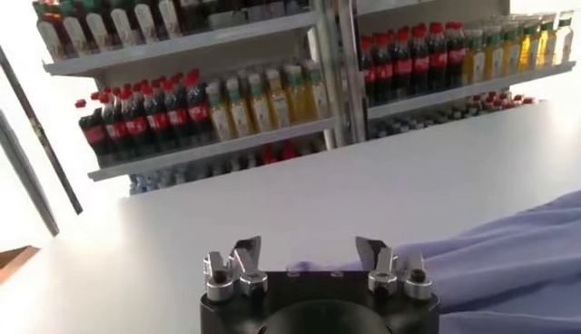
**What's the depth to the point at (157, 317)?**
271 mm

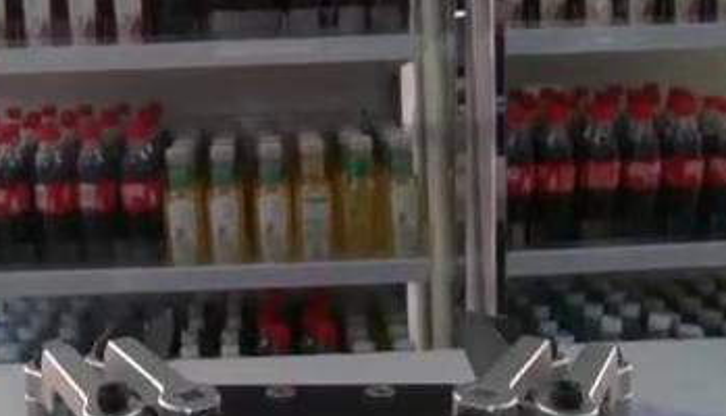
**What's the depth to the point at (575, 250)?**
1174 mm

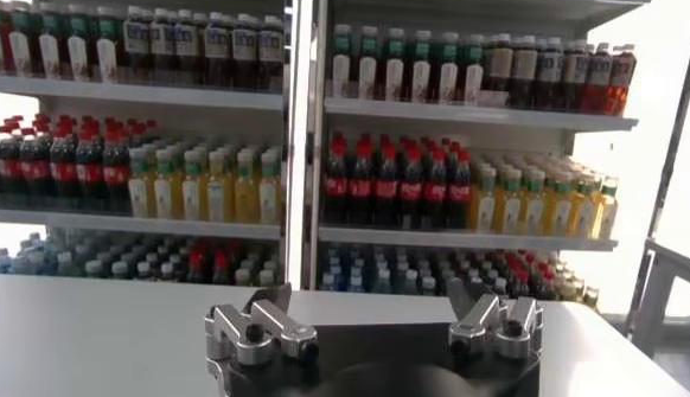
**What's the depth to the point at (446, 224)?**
1146 mm

